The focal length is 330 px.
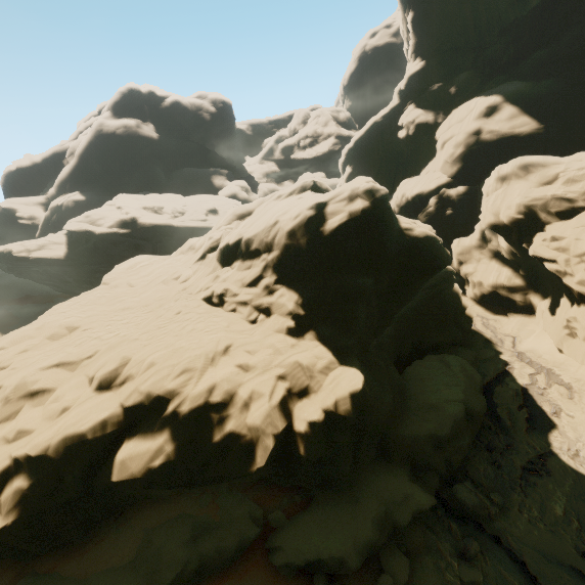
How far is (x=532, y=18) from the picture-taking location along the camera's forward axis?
110 ft

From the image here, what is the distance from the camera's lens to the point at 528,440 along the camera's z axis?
46.2 feet

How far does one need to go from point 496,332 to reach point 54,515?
88.6 ft

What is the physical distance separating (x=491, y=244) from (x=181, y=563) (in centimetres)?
2823

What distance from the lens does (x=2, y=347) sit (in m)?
14.8

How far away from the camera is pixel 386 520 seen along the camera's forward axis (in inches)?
420

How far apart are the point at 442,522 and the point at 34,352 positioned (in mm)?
17507

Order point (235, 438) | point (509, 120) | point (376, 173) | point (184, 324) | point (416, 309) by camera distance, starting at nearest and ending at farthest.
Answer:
point (235, 438) → point (184, 324) → point (416, 309) → point (509, 120) → point (376, 173)

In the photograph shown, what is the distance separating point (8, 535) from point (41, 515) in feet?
2.71

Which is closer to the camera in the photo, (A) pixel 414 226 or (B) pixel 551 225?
(A) pixel 414 226

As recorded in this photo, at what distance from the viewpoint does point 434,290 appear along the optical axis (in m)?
19.3

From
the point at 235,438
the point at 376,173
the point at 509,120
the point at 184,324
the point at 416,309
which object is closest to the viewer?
the point at 235,438

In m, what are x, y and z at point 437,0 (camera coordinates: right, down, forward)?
(16.27, -33.01, 36.47)

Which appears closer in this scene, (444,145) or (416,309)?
(416,309)

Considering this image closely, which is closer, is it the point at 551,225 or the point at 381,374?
the point at 381,374

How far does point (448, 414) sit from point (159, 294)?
1526cm

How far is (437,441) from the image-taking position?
12.8 meters

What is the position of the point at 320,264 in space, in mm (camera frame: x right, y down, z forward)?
(1112, -1165, 13194)

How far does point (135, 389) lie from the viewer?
425 inches

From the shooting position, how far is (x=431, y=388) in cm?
1491

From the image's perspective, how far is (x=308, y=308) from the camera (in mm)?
12738

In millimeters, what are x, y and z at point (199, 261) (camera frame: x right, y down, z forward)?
(-5607, -1926, 19511)

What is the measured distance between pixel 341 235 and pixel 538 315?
1870cm
